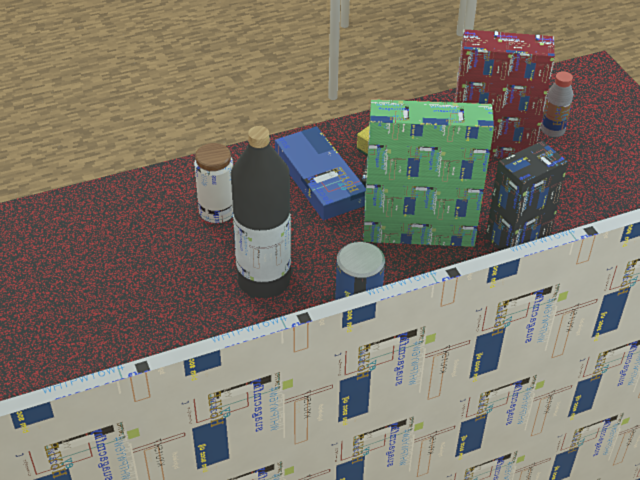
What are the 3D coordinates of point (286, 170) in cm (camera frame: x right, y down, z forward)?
(-5.0, -10.3, 161.6)

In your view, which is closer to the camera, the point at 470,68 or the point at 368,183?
the point at 368,183

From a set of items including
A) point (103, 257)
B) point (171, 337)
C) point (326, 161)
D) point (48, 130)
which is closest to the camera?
point (171, 337)

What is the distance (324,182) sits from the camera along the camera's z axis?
6.230 ft

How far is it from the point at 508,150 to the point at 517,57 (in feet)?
0.679

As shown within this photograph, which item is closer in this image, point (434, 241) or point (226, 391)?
point (226, 391)

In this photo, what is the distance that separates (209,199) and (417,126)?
0.389 metres

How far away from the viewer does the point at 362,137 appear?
1.982 metres

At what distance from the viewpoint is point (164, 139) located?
124.96 inches

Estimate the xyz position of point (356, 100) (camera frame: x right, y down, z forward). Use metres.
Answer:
(0.111, -0.423, 3.310)

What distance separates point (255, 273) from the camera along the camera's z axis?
67.68 inches

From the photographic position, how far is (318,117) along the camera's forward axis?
3252 mm

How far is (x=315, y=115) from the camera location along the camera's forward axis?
325.8 cm

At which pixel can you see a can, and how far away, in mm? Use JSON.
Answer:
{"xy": [358, 269], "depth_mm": 1657}

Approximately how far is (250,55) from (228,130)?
372mm

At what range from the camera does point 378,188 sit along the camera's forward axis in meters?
1.760

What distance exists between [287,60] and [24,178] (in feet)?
3.001

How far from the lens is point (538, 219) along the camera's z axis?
5.910ft
